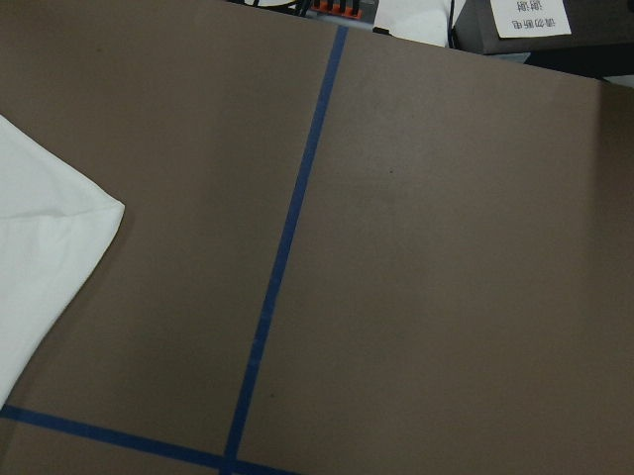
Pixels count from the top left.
Point 245,227 sits 15.5 inches from the camera.
The distance from the camera to point 603,166 comes out to 16.4 inches.
Point 472,136 and point 527,261 are 4.8 inches apart.
The camera sees point 535,36 at a depth of 19.1 inches.
